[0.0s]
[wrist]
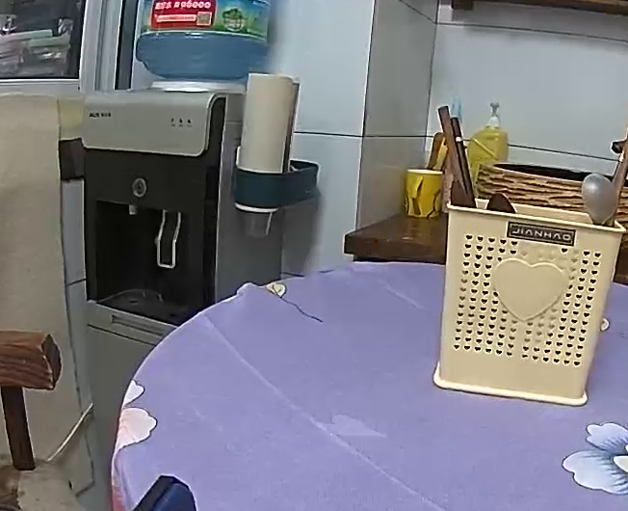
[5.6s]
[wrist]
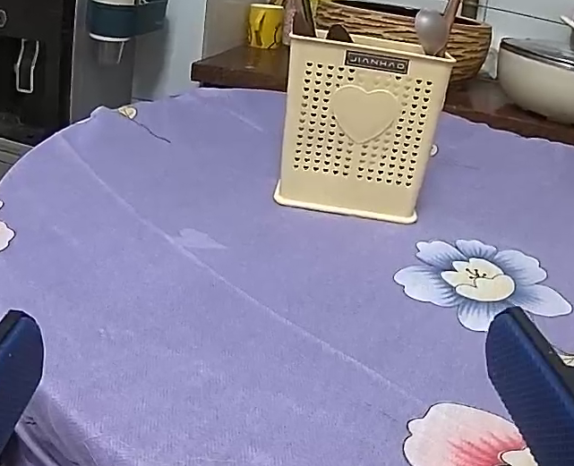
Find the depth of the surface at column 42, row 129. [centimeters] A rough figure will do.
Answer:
98
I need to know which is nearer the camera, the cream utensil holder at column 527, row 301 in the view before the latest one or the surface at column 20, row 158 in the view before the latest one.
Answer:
cream utensil holder at column 527, row 301 in the view before the latest one
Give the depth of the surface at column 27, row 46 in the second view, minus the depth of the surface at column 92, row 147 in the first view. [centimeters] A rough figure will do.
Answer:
-16
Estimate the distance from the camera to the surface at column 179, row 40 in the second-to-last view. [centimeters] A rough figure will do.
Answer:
101
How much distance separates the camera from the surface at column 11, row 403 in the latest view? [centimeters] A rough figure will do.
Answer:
9
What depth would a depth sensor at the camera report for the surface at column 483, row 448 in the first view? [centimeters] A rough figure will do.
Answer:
39
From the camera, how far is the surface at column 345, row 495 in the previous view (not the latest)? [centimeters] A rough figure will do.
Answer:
34
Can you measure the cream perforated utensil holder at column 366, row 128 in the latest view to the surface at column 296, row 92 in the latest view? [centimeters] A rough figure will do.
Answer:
7
